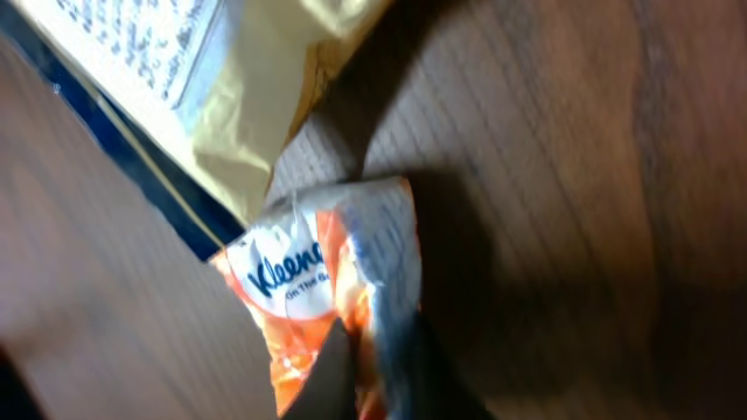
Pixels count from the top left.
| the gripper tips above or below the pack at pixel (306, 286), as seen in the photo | below |
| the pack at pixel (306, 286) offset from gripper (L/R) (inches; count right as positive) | -0.6 |
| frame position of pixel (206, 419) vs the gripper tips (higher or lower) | lower |
